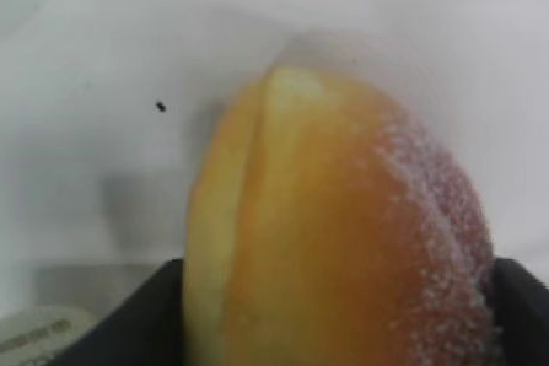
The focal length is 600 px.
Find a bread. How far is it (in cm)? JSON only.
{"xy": [340, 288], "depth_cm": 8.3}
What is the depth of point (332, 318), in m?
0.083
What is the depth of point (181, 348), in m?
0.099
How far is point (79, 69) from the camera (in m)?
0.122
